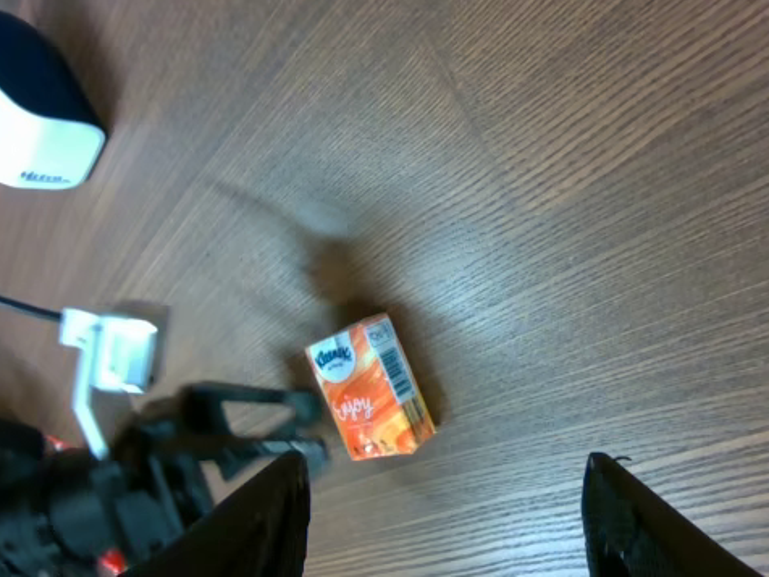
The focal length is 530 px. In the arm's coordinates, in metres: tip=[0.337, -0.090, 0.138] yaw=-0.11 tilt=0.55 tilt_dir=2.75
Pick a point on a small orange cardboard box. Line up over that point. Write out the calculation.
Small orange cardboard box: at (359, 364)
Where the gripper would land: (628, 282)
Gap right in the image ≈ -0.130 m
Gap up in the image ≈ -0.060 m
Image right, in the arm's axes = (cos(yaw), sin(yaw)) = (cos(-0.11), sin(-0.11)) = (0.994, -0.110)
Image up, in the arm's axes = (-sin(yaw), cos(yaw)) = (0.110, 0.994)
Move = gap right * image right + gap up * image up = -0.130 * (0.994, -0.110) + (-0.060) * (0.110, 0.994) = (-0.136, -0.045) m
New position = tip + move = (0.337, -0.090) + (-0.136, -0.045) = (0.201, -0.135) m
Distance to move = sqrt((-0.136)^2 + (-0.045)^2) = 0.143 m
Lined up before the move (within 0.02 m)? 0.143 >= 0.02, so no
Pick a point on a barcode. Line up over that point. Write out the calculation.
Barcode: at (391, 356)
Where the gripper would land: (628, 282)
Gap right in the image ≈ -0.117 m
Gap up in the image ≈ -0.057 m
Image right, in the arm's axes = (cos(yaw), sin(yaw)) = (cos(-0.11), sin(-0.11)) = (0.994, -0.110)
Image up, in the arm's axes = (-sin(yaw), cos(yaw)) = (0.110, 0.994)
Move = gap right * image right + gap up * image up = -0.117 * (0.994, -0.110) + (-0.057) * (0.110, 0.994) = (-0.123, -0.044) m
New position = tip + move = (0.337, -0.090) + (-0.123, -0.044) = (0.214, -0.134) m
Distance to move = sqrt((-0.123)^2 + (-0.044)^2) = 0.131 m
Lined up before the move (within 0.02 m)? 0.131 >= 0.02, so no
